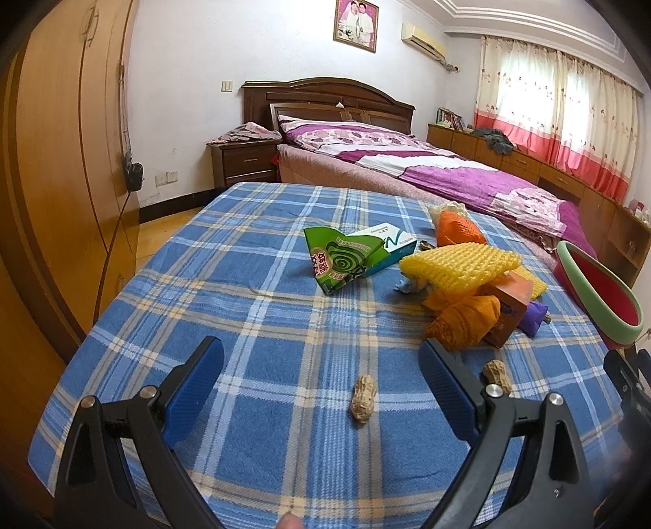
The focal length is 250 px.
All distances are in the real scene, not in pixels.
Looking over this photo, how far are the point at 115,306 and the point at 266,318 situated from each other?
0.497 ft

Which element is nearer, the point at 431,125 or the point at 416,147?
the point at 416,147

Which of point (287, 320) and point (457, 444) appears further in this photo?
point (287, 320)

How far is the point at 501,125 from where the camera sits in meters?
2.313

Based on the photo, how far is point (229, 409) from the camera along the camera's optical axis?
0.404ft

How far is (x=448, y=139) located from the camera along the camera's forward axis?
2.790 meters

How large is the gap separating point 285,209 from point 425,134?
11.698 feet

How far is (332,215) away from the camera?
0.357m

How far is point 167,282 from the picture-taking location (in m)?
0.210

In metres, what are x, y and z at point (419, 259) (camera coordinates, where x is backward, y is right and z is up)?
(-0.180, 0.073, 0.007)

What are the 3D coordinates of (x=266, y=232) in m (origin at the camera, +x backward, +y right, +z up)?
(-0.303, -0.069, 0.045)

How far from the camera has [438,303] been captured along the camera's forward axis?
0.189 m

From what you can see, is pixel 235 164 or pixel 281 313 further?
pixel 235 164

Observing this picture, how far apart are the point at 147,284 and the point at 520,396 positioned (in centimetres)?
34.3

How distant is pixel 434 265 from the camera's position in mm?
171

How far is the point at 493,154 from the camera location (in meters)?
2.344

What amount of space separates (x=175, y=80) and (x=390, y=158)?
1.618 m

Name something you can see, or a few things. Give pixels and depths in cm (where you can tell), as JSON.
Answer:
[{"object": "white-and-green box", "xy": [391, 244]}, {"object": "green mosquito-coil box", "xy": [340, 261], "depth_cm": 22.9}]
